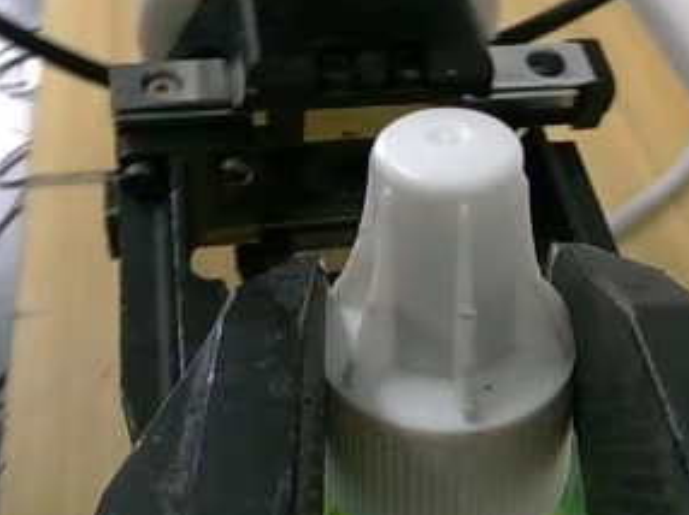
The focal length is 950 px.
<question>How distant is the white cap at (449, 309) from the point at (646, 388)?</question>
<answer>2.0 cm</answer>
<question>How far away does the white cap at (449, 309) sit from the point where this was shot?</question>
<answer>8.6 cm</answer>
<question>is the camera less than 4 cm away from the point at (456, 131)
(yes/no)</question>
<answer>no</answer>
<question>Can you measure the point at (319, 383) to the point at (603, 419)?</question>
<answer>2.6 cm</answer>
<question>Let me check the distance from the point at (456, 131) to the point at (449, 477).</question>
<answer>3.2 cm</answer>
<question>Find the real distance, not the image one, between the point at (552, 302) and the point at (499, 321).</question>
<answer>0.8 cm</answer>
<question>please estimate depth for the point at (552, 302)</question>
<answer>9.2 cm</answer>
